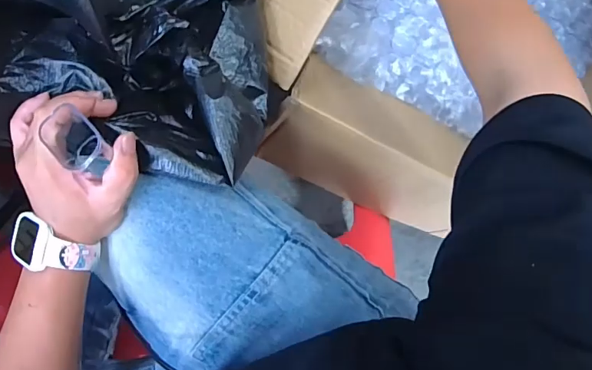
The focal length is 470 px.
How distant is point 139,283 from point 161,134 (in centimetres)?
13.0

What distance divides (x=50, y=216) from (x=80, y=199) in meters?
0.036

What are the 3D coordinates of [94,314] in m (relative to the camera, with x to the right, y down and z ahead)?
(-0.340, 0.225, 0.733)

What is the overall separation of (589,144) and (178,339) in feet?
1.228

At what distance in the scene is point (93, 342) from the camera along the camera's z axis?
69.8 cm

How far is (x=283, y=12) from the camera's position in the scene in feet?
1.516

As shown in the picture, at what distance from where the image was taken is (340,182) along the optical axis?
0.638m

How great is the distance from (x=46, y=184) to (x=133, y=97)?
0.123 metres

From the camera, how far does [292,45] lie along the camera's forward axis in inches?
18.20

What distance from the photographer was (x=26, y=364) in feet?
0.990

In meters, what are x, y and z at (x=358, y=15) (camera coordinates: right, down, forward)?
(0.089, -0.241, 0.641)

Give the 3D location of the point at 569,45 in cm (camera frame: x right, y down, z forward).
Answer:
(45.4, -22.1, 66.4)

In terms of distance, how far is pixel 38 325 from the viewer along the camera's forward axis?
0.317m

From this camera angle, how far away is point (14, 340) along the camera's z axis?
1.016ft

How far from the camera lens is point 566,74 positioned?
0.301m

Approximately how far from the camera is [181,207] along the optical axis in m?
0.373
